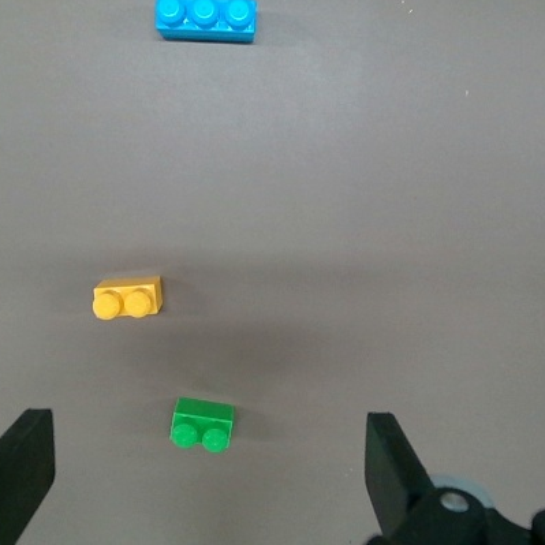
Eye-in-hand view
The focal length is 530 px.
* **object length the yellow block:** 7 centimeters
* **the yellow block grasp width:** 4 centimeters
